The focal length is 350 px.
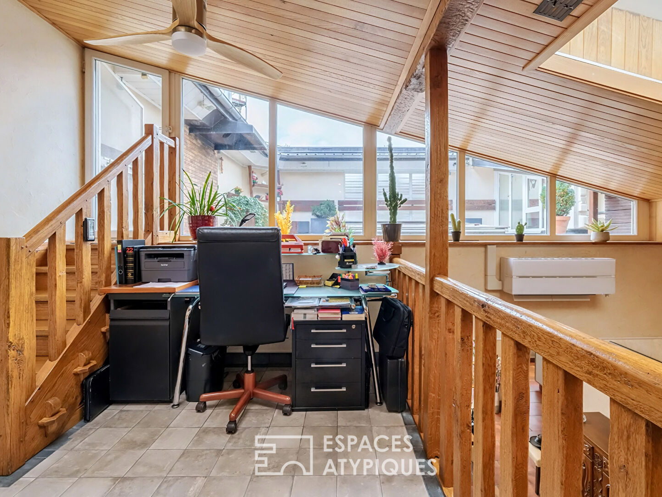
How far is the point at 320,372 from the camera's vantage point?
2325 mm

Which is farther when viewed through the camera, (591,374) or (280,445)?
(280,445)

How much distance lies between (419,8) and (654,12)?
1.66 meters

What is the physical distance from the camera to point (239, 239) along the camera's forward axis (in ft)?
6.99

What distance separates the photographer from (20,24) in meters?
3.12

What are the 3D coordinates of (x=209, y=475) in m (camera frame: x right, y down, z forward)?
(-0.60, 1.12, 1.73)

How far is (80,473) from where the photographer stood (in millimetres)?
1771

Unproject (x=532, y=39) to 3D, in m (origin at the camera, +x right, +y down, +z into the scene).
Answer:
(1.16, -1.20, 1.93)

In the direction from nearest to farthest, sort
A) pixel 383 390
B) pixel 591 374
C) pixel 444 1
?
1. pixel 591 374
2. pixel 444 1
3. pixel 383 390

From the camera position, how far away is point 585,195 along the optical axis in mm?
3786

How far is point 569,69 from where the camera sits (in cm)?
218

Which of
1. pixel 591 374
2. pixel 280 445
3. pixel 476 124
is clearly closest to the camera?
pixel 591 374

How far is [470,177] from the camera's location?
12.4 ft

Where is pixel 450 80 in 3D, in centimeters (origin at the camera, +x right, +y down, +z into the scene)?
(89, -124, 251)

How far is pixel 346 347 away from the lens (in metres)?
2.31

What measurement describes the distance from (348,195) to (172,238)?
188 centimetres

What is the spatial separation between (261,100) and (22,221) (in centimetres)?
248

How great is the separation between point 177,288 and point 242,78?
2.23 m

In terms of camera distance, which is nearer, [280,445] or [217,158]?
[280,445]

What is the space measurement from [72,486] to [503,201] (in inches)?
163

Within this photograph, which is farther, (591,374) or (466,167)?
(466,167)

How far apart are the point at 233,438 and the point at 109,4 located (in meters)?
3.47

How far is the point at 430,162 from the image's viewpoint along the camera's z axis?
68.2 inches
